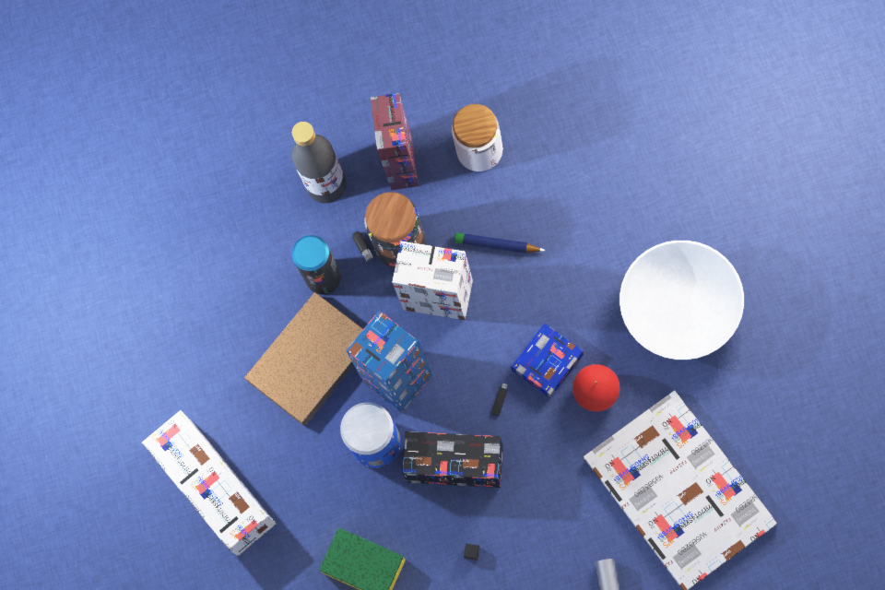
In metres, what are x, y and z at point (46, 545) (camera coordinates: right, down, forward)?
(-0.570, 0.360, 2.881)

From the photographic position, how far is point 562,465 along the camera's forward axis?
2848 millimetres

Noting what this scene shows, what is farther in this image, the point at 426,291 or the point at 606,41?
the point at 606,41

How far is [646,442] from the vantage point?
2.831 m

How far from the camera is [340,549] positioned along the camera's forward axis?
2.809 metres

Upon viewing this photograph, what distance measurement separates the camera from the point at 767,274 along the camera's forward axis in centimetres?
289.5

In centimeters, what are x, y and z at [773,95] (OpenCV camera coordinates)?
(49.1, -29.6, 296.5)

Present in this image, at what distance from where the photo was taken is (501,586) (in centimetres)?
281.0

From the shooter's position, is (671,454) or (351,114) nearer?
(671,454)

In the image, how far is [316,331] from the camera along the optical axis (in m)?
2.902

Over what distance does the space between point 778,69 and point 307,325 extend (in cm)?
79.5

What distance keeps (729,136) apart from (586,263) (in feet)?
0.936

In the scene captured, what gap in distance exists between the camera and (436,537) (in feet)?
9.304

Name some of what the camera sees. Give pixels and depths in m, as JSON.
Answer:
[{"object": "block", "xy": [471, 551], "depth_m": 2.807}, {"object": "box", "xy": [394, 141], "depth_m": 2.802}]

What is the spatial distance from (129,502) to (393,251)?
1.729 feet

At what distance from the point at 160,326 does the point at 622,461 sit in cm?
70.7

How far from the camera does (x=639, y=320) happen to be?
2875mm
